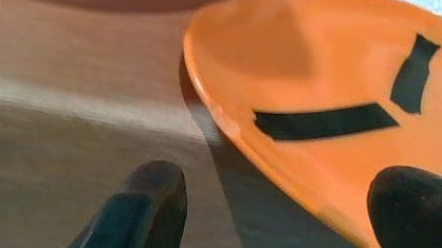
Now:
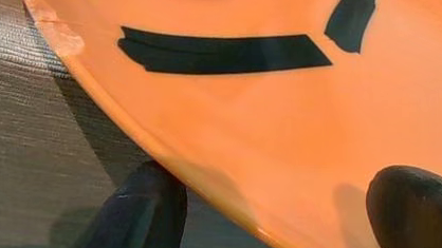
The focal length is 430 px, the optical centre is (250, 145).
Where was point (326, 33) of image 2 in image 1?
[391, 99]
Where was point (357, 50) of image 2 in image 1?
[418, 111]
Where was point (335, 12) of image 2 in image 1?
[397, 80]
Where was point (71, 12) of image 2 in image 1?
[233, 105]
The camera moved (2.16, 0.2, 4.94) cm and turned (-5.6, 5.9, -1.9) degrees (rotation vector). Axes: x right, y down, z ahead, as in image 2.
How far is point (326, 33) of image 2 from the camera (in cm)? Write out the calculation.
In image 1: (391, 99)
Lens distortion: small
With the camera's turn undone = (391, 99) rotated by (5.6, -5.9, 1.9) degrees = (347, 62)
Parallax in y = 62 - 33 = 29 px
Pixels from centre = 62 - 145 = -83 px
Depth = (focal length * move down - pixels from centre * move ahead) / parallax = (430 * 0.2 - (-83) * 4.94) / 29 = (86 - (-410.02)) / 29 = 496.02 / 29 = 17.1 cm
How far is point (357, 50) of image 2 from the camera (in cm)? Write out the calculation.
In image 1: (418, 111)
Lens distortion: small
With the camera's turn undone = (418, 111) rotated by (5.6, -5.9, 1.9) degrees = (372, 75)
Parallax in y = 75 - 50 = 25 px
Pixels from centre = 75 - 145 = -70 px
Depth = (focal length * move down - pixels from centre * move ahead) / parallax = (430 * 0.2 - (-70) * 4.94) / 25 = (86 - (-345.8)) / 25 = 431.8 / 25 = 17.3 cm
